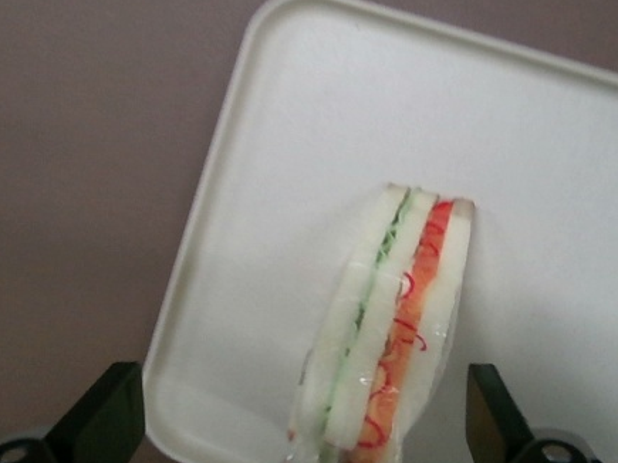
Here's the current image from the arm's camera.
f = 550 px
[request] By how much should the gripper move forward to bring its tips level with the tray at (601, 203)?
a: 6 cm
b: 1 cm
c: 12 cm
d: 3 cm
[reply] c: 12 cm
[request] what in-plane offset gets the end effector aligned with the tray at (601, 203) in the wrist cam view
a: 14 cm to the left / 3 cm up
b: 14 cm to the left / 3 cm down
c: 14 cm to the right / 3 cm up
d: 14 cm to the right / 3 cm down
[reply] c: 14 cm to the right / 3 cm up
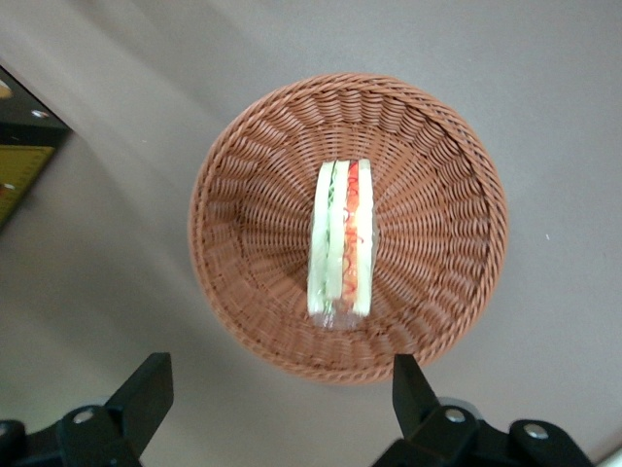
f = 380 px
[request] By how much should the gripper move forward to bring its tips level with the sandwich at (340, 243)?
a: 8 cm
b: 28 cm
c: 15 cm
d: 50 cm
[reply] c: 15 cm
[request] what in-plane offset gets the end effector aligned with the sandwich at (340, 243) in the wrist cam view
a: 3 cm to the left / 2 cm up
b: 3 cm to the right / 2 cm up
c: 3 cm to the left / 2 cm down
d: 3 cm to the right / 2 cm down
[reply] b: 3 cm to the right / 2 cm up
